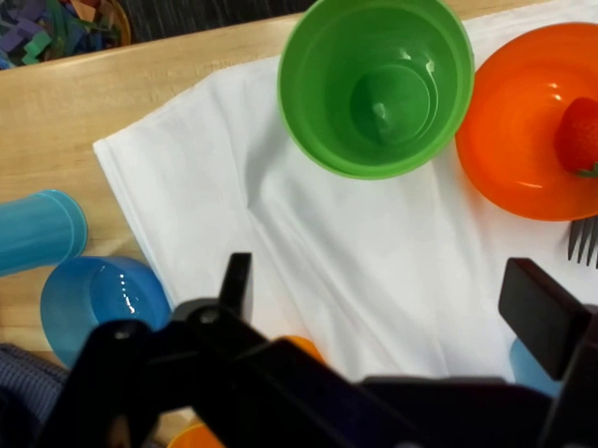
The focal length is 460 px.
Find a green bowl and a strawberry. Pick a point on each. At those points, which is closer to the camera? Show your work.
Green bowl: at (377, 70), depth ≈ 34.2 cm
Strawberry: at (596, 135), depth ≈ 27.8 cm
Compare the depths: 27.8 < 34.2
Closer to the camera: strawberry
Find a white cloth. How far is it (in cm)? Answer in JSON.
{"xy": [383, 252], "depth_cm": 36.6}
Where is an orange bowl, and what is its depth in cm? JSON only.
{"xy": [568, 61], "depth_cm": 29.6}
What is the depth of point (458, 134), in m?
0.32
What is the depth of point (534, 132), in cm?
32.1
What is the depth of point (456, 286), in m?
0.36
